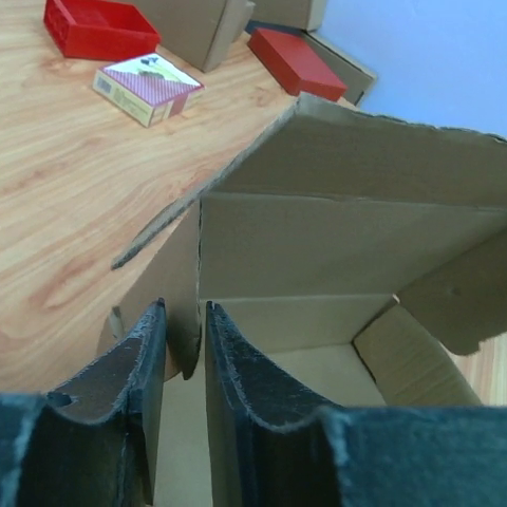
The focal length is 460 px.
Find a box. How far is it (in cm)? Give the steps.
Pixel: (147, 87)
Endpoints: (115, 63), (181, 111)
Size in pixels = √((181 − 115)² + (111 − 63)²) = 82 px
Physical size ≈ 7.4 cm
Depth = focal length × physical size ÷ size in pixels = 460 × 7.4 ÷ 82 = 41.5 cm
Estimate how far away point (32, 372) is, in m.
0.22
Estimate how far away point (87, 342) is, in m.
0.24
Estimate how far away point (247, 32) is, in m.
0.69
